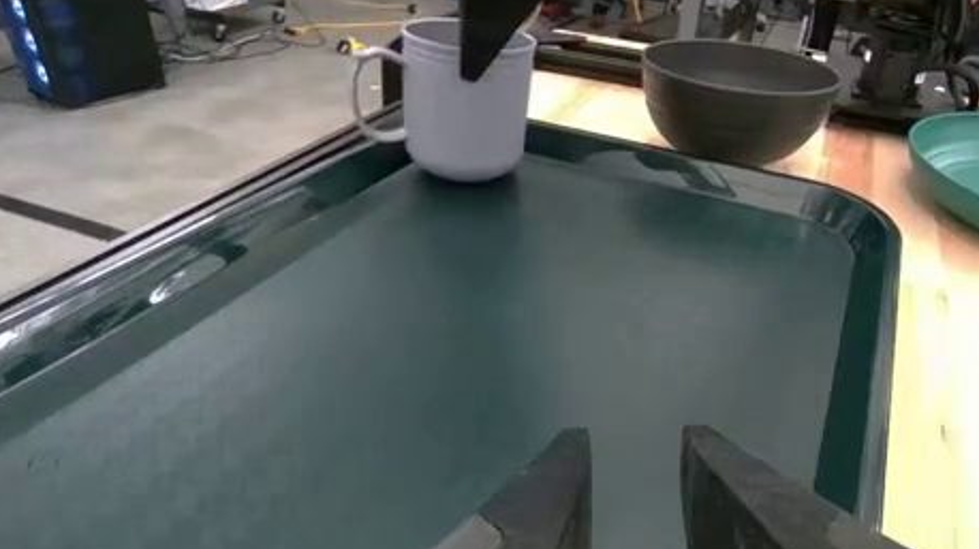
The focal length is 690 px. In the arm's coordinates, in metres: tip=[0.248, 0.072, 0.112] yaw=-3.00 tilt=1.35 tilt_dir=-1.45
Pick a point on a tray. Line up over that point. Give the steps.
Tray: pixel (240, 409)
Where the gripper would land: below the image
Offset right in the image ≈ -0.141 m
Offset up in the image ≈ 0.140 m
Image right, in the arm's axes = (cos(yaw), sin(yaw)) = (cos(-3.00), sin(-3.00)) = (-0.990, -0.141)
Image up, in the arm's axes = (-sin(yaw), cos(yaw)) = (0.141, -0.990)
Move = offset right × image right + offset up × image up = -0.141 × (-0.990, -0.141) + 0.140 × (0.141, -0.990) = (0.159, -0.119) m
Goal = tip + move = (0.248, 0.072) + (0.159, -0.119) = (0.407, -0.047) m
Length of the move = √(0.159² + (-0.119)²) = 0.199 m
Lined up before moving (within 0.02 m)? 0.199 ≥ 0.02, so no
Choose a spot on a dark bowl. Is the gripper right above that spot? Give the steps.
Dark bowl: pixel (738, 97)
Where the gripper would land: below the image
Offset right in the image ≈ 0.104 m
Offset up in the image ≈ 0.416 m
Image right, in the arm's axes = (cos(yaw), sin(yaw)) = (cos(-3.00), sin(-3.00)) = (-0.990, -0.141)
Image up, in the arm's axes = (-sin(yaw), cos(yaw)) = (0.141, -0.990)
Move = offset right × image right + offset up × image up = 0.104 × (-0.990, -0.141) + 0.416 × (0.141, -0.990) = (-0.044, -0.427) m
Goal = tip + move = (0.248, 0.072) + (-0.044, -0.427) = (0.204, -0.355) m
Length of the move = √((-0.044)² + (-0.427)²) = 0.429 m
Lined up (within 0.02 m)? 0.429 ≥ 0.02, so no
